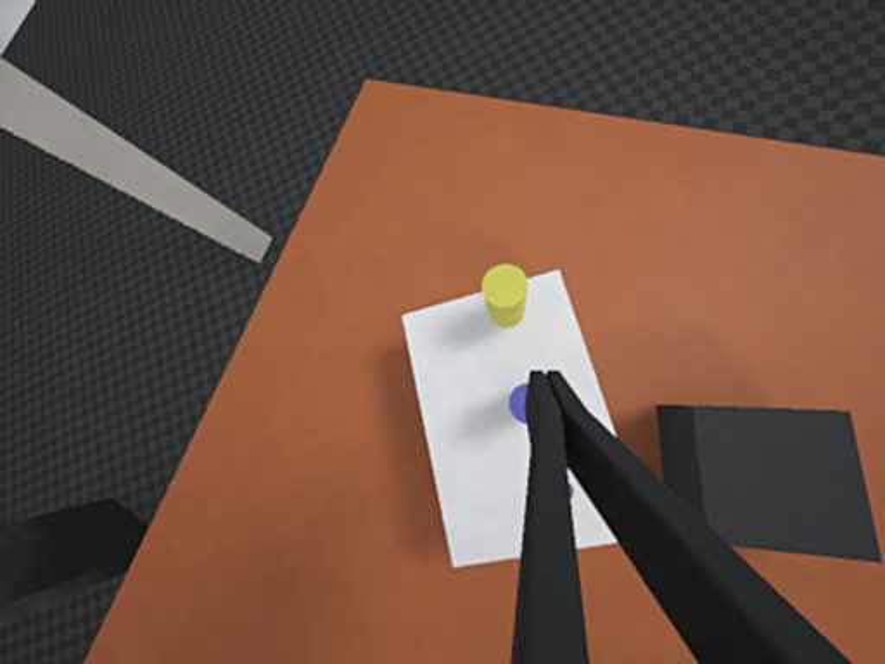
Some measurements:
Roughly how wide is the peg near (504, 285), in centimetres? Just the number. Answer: 2.3
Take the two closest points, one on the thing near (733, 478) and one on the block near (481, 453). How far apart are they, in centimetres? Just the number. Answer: 3.1
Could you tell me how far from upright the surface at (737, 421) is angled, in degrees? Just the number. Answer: 90
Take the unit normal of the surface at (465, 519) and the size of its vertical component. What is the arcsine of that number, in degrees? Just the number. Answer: 90
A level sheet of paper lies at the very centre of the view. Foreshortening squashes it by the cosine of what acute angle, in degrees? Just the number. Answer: 17
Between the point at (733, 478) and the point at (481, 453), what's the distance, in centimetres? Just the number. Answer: 13.8
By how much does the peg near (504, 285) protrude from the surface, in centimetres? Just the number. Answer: 5.0
